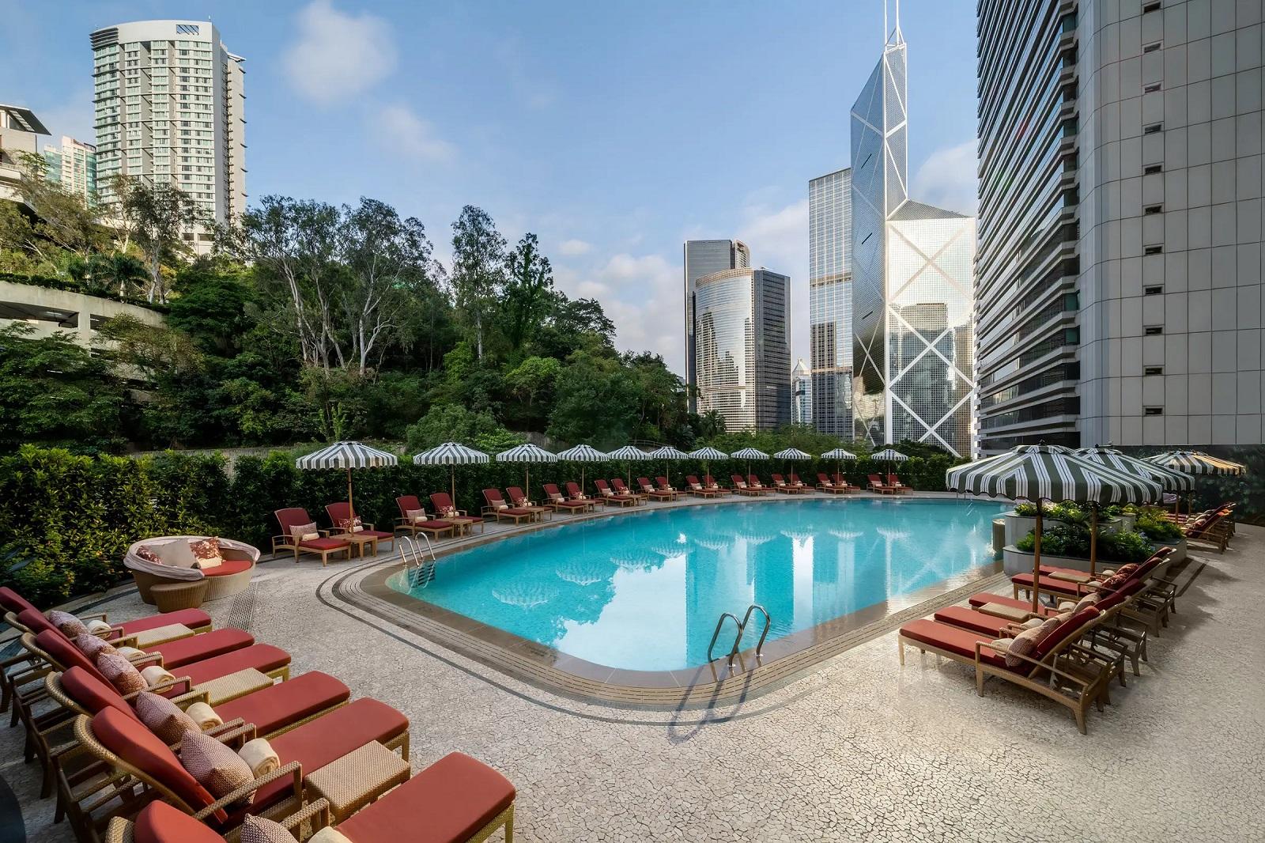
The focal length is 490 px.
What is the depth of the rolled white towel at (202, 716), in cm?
293.9
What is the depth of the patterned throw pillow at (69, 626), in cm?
360.7
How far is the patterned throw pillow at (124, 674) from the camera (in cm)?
303.9
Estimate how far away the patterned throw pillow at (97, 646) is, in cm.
332.2
